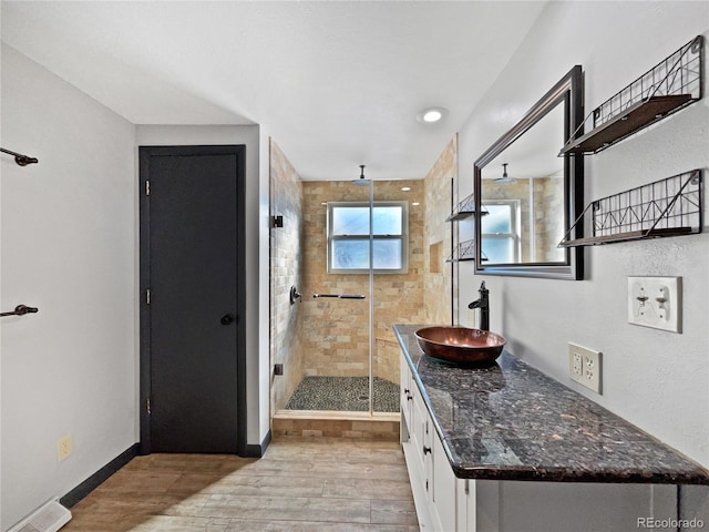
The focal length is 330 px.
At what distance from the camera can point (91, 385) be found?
1.99 meters

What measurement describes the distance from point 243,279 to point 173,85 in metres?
1.24

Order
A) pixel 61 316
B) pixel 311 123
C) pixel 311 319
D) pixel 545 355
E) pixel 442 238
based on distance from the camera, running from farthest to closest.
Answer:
pixel 311 319 > pixel 442 238 > pixel 311 123 > pixel 61 316 > pixel 545 355

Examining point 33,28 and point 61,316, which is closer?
point 33,28

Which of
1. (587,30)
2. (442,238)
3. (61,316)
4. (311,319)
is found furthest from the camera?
(311,319)

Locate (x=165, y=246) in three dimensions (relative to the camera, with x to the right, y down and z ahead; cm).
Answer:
(-135, -14, 237)

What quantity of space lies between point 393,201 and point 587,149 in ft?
8.21

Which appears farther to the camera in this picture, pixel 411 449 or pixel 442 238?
pixel 442 238

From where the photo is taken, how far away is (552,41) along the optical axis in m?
1.26

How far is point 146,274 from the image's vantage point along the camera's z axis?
7.79ft

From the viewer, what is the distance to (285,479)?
208 centimetres

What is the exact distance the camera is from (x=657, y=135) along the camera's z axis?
800 millimetres

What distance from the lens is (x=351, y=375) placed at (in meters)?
3.28

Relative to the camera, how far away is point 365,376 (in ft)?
10.4

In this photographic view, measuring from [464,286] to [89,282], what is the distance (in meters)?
2.37

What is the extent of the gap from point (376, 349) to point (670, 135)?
272 cm

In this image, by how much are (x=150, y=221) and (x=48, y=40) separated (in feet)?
3.67

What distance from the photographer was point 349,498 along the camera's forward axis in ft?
6.22

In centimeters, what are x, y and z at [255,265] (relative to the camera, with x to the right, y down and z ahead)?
(-71, 0, 237)

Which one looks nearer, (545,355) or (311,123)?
(545,355)

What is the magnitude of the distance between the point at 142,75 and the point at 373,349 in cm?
266

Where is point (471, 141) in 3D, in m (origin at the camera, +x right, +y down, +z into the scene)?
(0.76, -0.81, 2.17)

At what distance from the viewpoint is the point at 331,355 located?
11.2 ft
